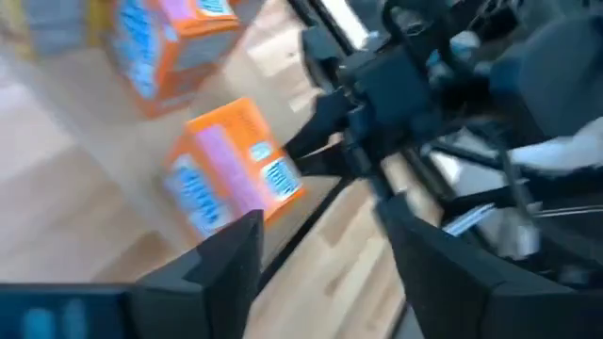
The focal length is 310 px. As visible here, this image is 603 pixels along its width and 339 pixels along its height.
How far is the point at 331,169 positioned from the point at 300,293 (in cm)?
29.5

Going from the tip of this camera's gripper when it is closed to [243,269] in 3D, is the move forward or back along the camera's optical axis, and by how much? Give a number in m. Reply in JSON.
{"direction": "back", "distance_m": 0.029}

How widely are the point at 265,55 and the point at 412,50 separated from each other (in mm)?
430

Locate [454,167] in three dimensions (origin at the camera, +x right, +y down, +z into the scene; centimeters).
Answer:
(40.5, -1.4, 81.5)

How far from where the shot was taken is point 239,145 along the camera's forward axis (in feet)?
0.59

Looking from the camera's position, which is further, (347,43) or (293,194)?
(347,43)

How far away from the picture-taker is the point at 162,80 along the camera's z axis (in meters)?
0.21

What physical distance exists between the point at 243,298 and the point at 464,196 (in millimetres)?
753

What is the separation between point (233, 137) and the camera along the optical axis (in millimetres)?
179

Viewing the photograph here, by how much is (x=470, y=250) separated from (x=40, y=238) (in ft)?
1.30

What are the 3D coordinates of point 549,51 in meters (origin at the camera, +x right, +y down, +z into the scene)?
(0.131, -0.064, 0.160)

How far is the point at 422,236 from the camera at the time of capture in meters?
0.08

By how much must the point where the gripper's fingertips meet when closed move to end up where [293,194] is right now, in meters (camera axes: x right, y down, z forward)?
(-0.016, -0.006, 0.077)

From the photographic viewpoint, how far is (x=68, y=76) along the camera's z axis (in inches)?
9.35

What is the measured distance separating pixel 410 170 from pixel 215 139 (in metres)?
0.61

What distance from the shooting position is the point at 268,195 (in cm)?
17.9

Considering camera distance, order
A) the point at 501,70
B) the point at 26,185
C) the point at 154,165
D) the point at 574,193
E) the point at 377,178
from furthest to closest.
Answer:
the point at 574,193 → the point at 26,185 → the point at 154,165 → the point at 377,178 → the point at 501,70

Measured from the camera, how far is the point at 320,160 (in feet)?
0.78

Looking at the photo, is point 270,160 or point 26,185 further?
point 26,185

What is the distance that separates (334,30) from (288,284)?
533 mm

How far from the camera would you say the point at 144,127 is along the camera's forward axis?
259 millimetres

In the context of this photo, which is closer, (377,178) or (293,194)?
(293,194)

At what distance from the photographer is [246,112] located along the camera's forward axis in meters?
0.19

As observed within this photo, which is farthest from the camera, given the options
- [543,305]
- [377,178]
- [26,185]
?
[26,185]

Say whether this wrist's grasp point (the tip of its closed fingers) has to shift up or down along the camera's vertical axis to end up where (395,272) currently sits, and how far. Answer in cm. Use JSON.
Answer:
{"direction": "down", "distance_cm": 17.6}

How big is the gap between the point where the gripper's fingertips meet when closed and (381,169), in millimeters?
132

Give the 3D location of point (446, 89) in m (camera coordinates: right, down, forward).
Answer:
(0.090, -0.052, 0.192)
